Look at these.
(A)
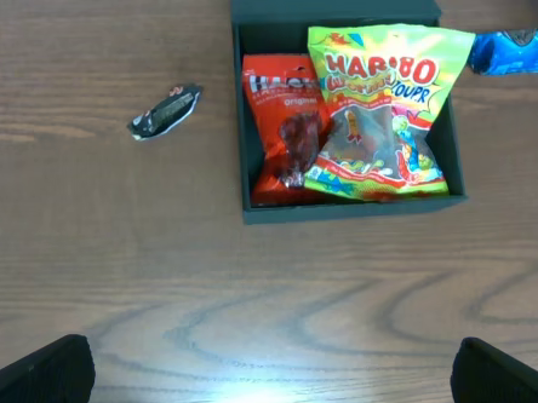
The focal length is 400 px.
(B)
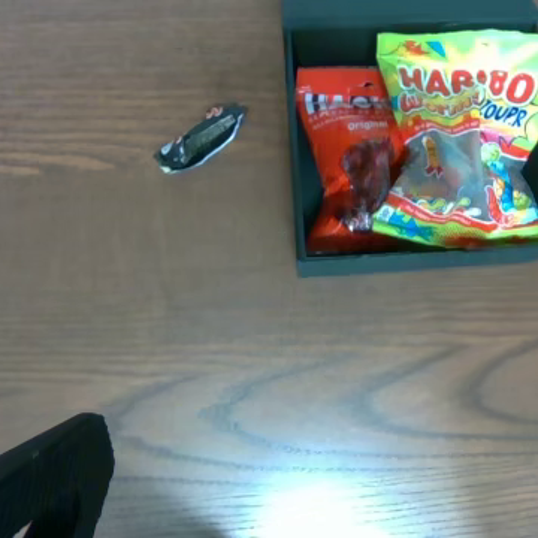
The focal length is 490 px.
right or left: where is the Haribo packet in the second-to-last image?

right

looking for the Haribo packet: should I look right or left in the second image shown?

right

